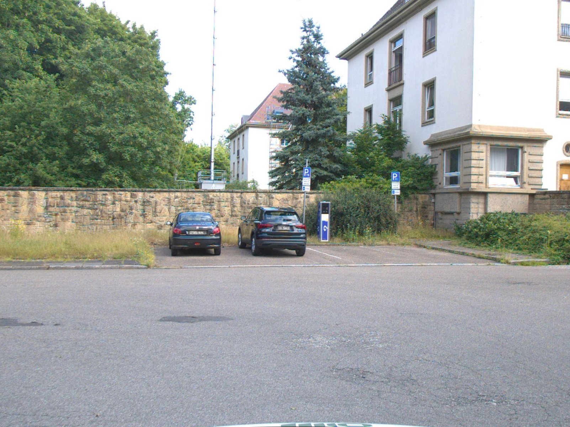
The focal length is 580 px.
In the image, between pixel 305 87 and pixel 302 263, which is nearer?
pixel 302 263

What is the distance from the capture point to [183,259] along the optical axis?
17.7 meters

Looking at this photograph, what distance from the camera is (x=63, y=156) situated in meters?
34.0

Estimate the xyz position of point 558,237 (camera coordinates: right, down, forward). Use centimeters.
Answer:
(944, 78, 1967)

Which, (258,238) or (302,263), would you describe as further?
(258,238)

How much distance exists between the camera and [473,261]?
18412mm

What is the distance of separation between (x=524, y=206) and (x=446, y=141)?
15.8 feet

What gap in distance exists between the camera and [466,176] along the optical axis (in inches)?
1050

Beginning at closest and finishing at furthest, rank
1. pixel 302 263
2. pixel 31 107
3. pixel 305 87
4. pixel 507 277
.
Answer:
1. pixel 507 277
2. pixel 302 263
3. pixel 305 87
4. pixel 31 107

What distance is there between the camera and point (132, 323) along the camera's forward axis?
733cm

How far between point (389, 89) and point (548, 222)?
16350 millimetres

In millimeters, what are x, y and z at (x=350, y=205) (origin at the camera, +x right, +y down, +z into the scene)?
(2877, -329, 25229)

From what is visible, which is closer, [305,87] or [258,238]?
[258,238]

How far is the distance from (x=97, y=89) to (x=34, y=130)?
4.94 m

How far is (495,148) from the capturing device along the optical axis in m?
27.2

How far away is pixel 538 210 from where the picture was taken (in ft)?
71.1

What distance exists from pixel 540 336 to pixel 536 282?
5.30 meters

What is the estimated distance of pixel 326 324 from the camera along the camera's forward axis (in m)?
7.40

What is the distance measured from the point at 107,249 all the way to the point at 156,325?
1110 centimetres

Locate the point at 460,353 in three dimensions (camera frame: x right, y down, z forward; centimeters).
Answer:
(185, 141, 605)

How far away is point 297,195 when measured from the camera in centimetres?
2760

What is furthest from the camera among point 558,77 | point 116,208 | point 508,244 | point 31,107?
point 31,107

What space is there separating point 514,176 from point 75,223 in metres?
20.3
